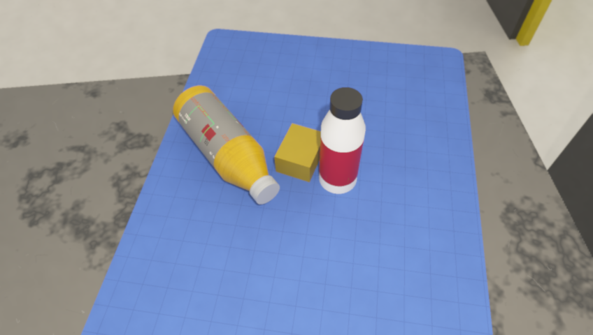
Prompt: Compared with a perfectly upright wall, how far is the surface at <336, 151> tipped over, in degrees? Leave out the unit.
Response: 0

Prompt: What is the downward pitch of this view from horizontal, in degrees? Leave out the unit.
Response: 55

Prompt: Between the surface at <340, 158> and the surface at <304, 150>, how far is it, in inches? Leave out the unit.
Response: 2.6

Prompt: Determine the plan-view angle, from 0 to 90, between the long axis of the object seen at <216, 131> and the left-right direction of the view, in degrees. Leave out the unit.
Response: 54

